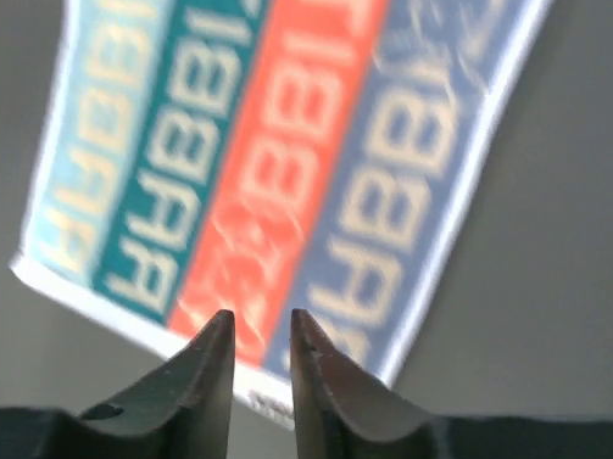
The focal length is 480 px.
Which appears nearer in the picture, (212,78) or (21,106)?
(212,78)

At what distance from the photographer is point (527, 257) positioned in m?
0.234

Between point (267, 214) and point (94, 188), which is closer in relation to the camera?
point (267, 214)

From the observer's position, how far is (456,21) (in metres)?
0.240

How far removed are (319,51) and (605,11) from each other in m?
0.130

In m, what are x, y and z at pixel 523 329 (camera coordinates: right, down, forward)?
(0.104, 0.048, 0.234)

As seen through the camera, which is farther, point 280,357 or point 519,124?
point 280,357

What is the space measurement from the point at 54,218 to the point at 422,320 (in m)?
0.246

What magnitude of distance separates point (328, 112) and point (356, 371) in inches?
7.16

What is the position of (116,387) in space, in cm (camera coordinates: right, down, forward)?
(-12.6, 10.5, 30.3)

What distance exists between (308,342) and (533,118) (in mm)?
179

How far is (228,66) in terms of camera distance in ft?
0.884

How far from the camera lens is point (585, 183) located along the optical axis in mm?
227

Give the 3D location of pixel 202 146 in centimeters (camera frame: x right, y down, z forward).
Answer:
(-6.0, -4.7, 27.4)

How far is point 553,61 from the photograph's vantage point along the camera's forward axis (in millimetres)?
232

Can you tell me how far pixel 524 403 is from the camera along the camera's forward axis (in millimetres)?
233

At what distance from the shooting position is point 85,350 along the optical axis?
311 millimetres

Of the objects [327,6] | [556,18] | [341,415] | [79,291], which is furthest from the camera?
[79,291]

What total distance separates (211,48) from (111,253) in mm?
140

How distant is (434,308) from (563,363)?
63 mm

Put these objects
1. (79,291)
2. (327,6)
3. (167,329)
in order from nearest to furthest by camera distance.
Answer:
1. (327,6)
2. (167,329)
3. (79,291)

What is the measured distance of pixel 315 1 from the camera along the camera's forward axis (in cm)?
25.7

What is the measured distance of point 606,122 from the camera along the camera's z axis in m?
0.225
